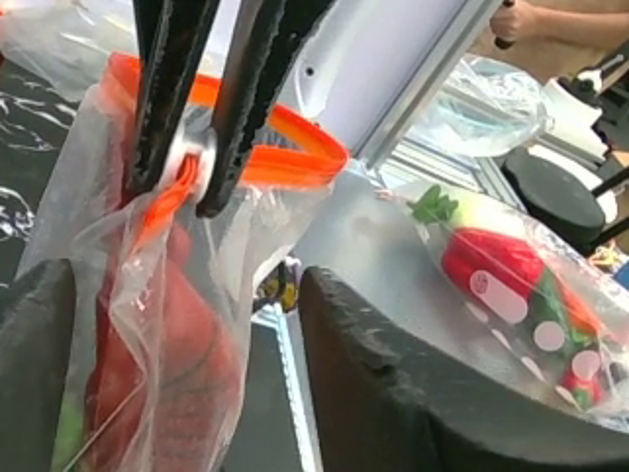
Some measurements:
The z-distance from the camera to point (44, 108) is 64.8 cm.
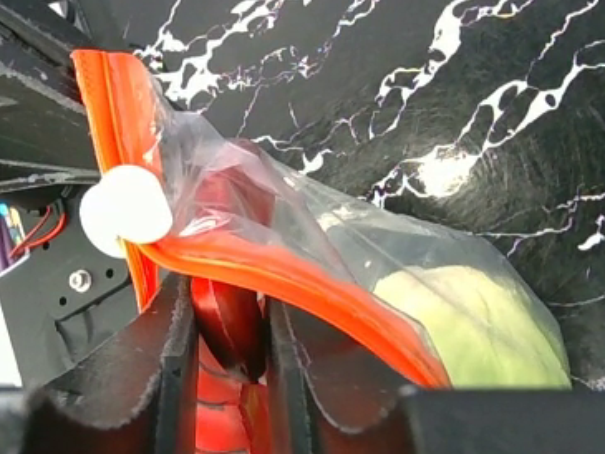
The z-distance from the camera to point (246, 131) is 38.5 cm.
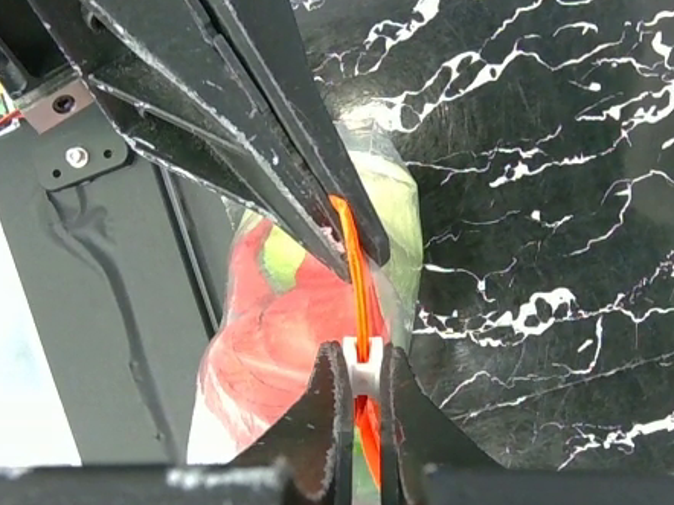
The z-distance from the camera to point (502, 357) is 38.8 cm.
